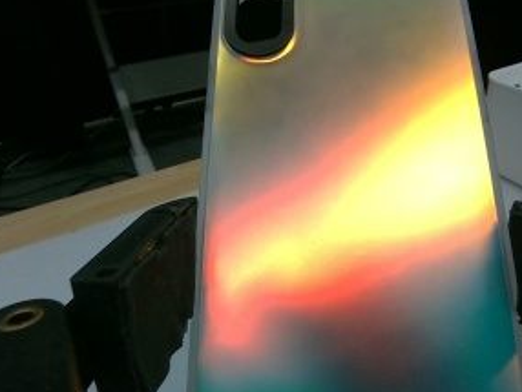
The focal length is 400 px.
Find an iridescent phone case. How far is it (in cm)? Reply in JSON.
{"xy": [354, 330], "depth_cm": 7.9}
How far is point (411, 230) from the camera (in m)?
0.084
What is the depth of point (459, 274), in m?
0.082
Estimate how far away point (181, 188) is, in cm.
43.8
